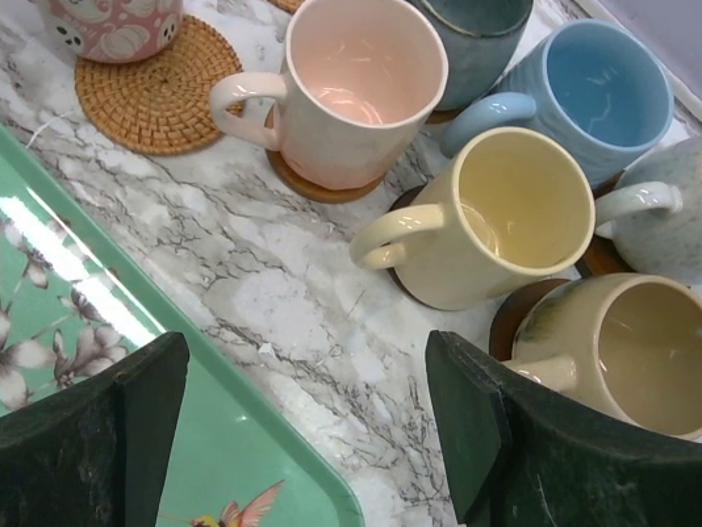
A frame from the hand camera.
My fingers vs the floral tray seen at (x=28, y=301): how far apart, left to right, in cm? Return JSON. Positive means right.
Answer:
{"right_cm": -16.1}
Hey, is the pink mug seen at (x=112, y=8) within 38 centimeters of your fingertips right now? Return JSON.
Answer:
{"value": true}
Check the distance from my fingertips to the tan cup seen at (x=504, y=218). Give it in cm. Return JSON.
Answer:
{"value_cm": 22.1}
